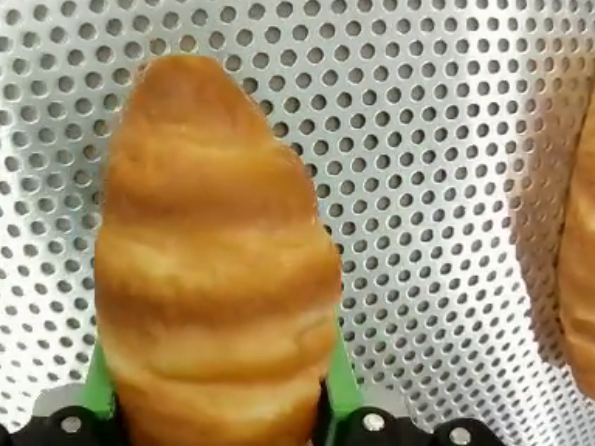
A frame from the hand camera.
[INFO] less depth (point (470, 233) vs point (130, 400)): point (130, 400)
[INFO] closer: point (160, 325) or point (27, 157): point (160, 325)
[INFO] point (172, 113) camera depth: 11.1cm
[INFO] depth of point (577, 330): 19.8cm
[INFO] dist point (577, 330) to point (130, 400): 16.8cm
